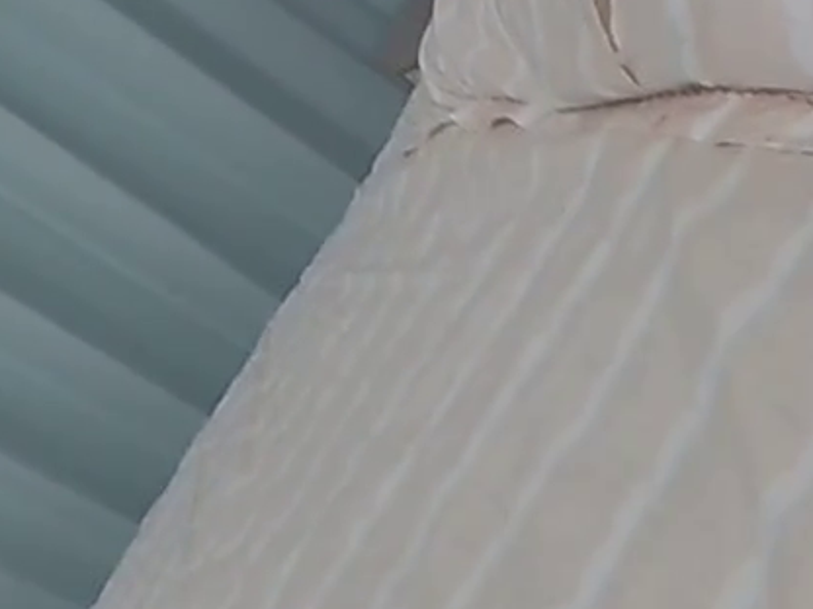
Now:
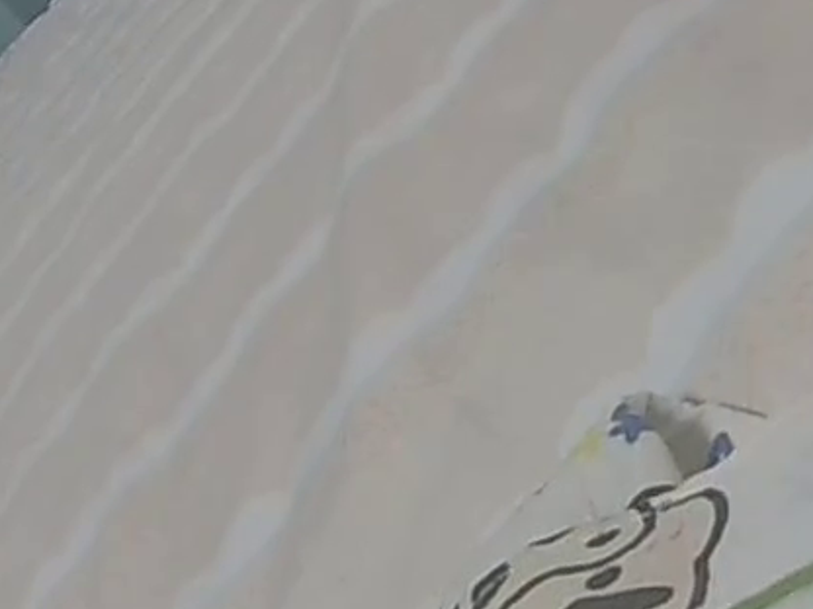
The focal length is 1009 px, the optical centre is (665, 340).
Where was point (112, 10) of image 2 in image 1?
[387, 297]
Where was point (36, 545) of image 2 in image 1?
out of view
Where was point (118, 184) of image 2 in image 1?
[461, 499]
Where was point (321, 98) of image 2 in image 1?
[699, 421]
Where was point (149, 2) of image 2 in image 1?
[432, 292]
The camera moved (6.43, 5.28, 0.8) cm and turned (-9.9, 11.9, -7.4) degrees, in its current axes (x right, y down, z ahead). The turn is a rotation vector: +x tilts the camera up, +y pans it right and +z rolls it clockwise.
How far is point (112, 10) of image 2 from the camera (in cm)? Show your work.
Same point in image 1: (387, 297)
Lens distortion: too large to triangulate
Estimated depth: about 70.9 cm
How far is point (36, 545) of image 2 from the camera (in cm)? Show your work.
Same point in image 1: out of view, so can't triangulate
Estimated depth: about 31.7 cm
